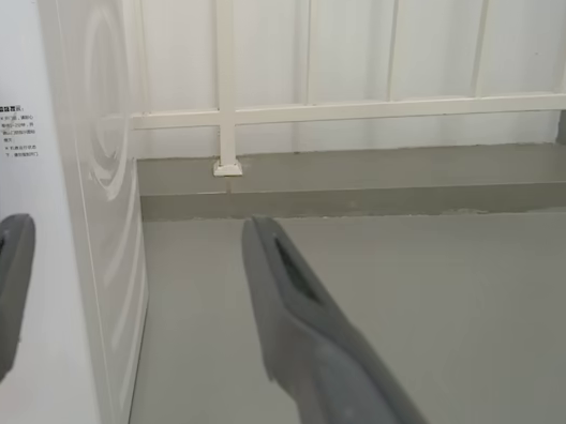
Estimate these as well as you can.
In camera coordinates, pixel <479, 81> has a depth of one hundred forty-seven centimetres.
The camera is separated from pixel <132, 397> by seventy-eight centimetres.
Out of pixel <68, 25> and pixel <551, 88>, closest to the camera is pixel <68, 25>.
